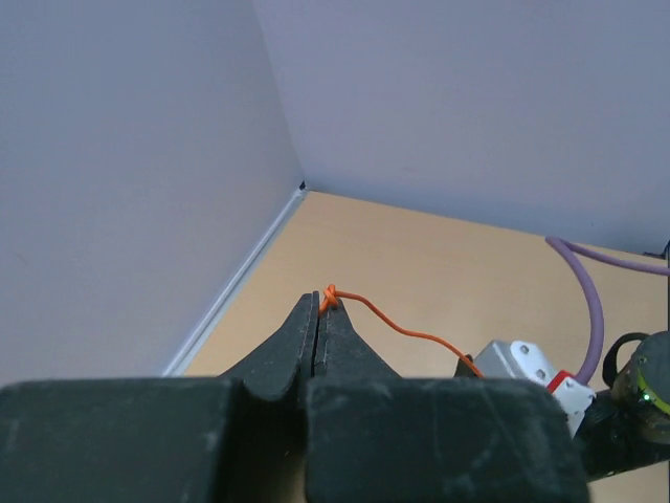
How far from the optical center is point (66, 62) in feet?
1.509

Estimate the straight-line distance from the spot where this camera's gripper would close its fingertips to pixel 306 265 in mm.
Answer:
682

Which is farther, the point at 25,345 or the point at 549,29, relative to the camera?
the point at 549,29

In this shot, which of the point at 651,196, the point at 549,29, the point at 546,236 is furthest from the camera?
the point at 546,236

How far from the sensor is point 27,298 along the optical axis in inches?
19.14

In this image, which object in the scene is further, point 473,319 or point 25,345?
point 473,319

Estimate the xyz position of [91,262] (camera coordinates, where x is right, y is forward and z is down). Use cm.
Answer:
(-33.4, 55.1, 0.7)

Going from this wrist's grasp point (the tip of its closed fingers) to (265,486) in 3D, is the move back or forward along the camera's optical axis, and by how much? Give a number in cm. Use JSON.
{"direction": "back", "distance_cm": 9.4}

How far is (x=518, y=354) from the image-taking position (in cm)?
26.3

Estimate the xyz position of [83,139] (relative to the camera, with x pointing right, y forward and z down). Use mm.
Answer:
(-313, 498, -144)

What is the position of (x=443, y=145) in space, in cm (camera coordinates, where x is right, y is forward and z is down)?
(19.3, 74.8, -20.5)

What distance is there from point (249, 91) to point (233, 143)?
9.9 cm

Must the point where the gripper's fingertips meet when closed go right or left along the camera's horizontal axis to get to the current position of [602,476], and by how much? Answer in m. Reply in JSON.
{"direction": "right", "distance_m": 0.198}

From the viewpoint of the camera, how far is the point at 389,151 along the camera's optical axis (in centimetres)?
81.3

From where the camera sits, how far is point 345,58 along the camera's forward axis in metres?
0.705

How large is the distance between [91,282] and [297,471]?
0.592 meters

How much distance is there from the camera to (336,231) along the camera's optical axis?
877 millimetres

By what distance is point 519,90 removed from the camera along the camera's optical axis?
24.40 inches

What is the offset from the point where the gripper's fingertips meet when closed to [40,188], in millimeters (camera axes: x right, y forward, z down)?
(-338, 318, -96)

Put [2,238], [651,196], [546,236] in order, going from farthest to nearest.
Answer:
[546,236]
[651,196]
[2,238]

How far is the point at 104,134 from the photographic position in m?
0.520

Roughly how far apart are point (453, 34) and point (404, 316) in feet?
1.484

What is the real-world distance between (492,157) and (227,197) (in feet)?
1.596

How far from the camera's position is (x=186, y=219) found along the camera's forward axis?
2.256 feet

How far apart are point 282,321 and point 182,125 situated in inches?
14.53

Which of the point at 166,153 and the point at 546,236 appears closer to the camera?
the point at 166,153

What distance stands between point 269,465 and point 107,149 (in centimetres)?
57.9
